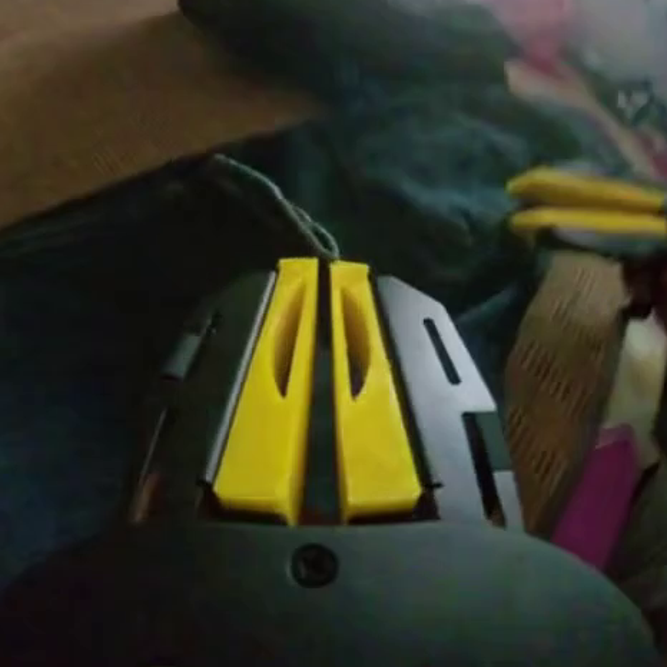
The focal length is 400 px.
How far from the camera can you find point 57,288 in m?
0.245

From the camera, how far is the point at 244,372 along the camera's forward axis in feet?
0.281

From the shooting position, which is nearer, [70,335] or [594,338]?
[70,335]

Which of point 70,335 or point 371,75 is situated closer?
point 70,335

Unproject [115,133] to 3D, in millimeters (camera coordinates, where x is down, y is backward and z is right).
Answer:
(-184, -322, -213)

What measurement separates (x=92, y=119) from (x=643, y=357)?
0.643 m

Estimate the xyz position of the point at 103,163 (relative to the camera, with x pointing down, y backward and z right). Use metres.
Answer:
(-0.144, -0.305, -0.208)

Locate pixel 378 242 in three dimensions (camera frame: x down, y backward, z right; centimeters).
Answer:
(-7.4, -32.4, 3.7)

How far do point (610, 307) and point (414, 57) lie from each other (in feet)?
1.234

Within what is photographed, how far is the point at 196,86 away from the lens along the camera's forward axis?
0.382 m

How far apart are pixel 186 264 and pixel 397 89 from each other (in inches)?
13.30

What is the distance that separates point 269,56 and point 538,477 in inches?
20.79

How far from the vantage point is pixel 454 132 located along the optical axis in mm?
409

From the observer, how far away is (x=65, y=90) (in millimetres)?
330

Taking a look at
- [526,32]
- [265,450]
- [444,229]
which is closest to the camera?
[265,450]

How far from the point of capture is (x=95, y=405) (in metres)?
0.226

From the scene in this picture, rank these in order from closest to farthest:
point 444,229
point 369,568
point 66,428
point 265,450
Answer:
point 369,568 < point 265,450 < point 66,428 < point 444,229

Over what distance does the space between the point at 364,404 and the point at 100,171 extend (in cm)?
34.1

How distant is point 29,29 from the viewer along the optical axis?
0.364 m

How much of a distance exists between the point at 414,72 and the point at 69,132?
40.7 centimetres

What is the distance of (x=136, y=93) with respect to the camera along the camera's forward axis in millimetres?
354

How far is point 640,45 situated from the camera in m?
0.739

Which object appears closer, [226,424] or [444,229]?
[226,424]
